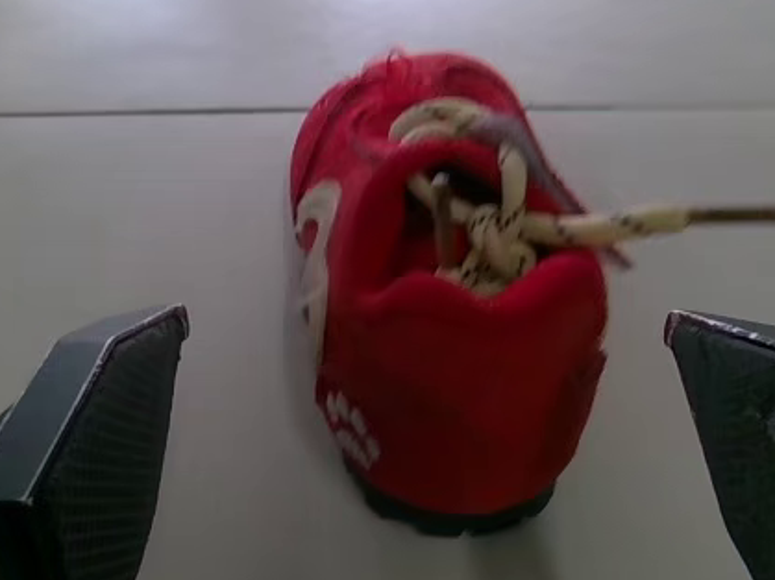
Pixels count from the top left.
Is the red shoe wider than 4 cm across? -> yes
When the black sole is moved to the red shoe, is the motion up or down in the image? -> up
